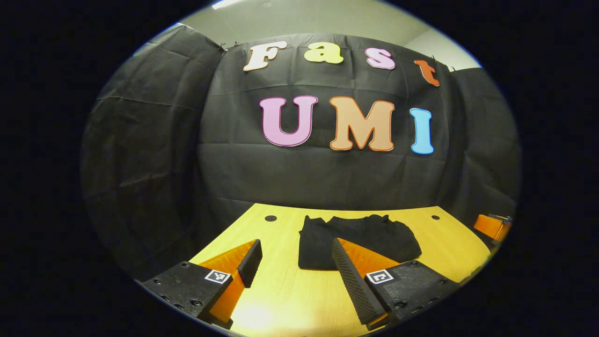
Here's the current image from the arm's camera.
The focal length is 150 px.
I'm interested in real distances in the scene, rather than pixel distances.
Measure how far pixel (419,208) and pixel (390,179) are from each other.
Approx. 28.2 centimetres.
Tell me if pixel (390,179) is beyond 100 centimetres from the camera. Return a boolean.
False
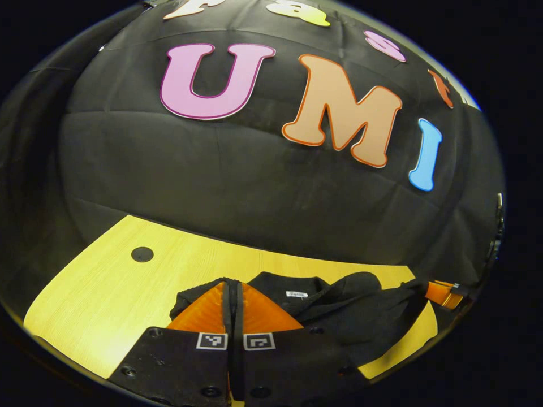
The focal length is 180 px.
Measure how far the tabletop @ (141,254) and the white neck label @ (296,294) are from each other.
Approx. 35.3 centimetres.
Tell me if the tabletop @ (141,254) is beyond 10 centimetres from the camera. Return a boolean.
True
